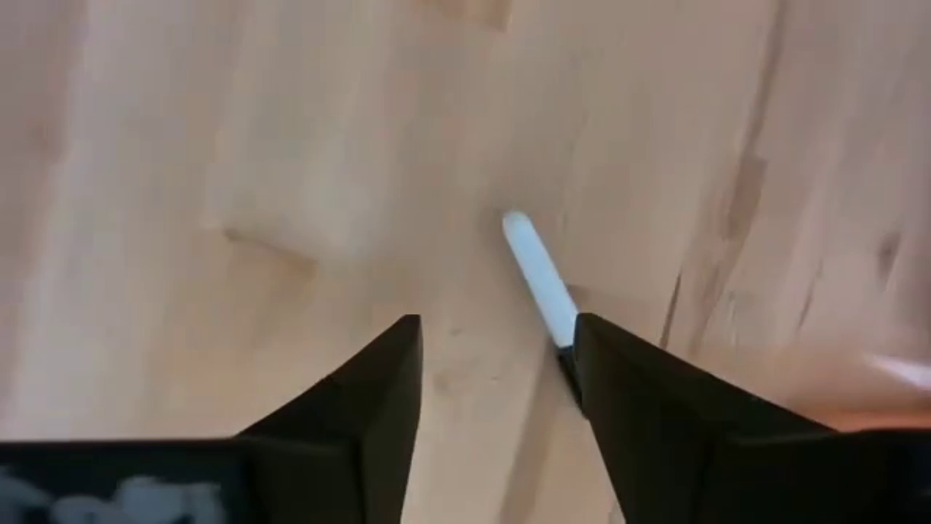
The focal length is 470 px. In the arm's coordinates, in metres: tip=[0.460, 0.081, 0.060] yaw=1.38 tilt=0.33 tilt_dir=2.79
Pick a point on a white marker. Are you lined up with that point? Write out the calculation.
White marker: pixel (538, 268)
Spot straight below the gripper: (482, 303)
Offset right in the image ≈ 0.021 m
Offset up in the image ≈ 0.013 m
Image right, in the arm's axes = (cos(yaw), sin(yaw)) = (cos(1.38), sin(1.38)) = (0.190, 0.982)
Image up, in the arm's axes = (-sin(yaw), cos(yaw)) = (-0.982, 0.190)
Move = offset right · image right + offset up · image up = 0.021 · (0.190, 0.982) + 0.013 · (-0.982, 0.190) = (-0.009, 0.023) m
Target = tip + move = (0.460, 0.081) + (-0.009, 0.023) = (0.451, 0.104) m
Length of the move = √((-0.009)² + 0.023²) = 0.025 m
Lined up (within 0.02 m)? 0.025 ≥ 0.02, so no
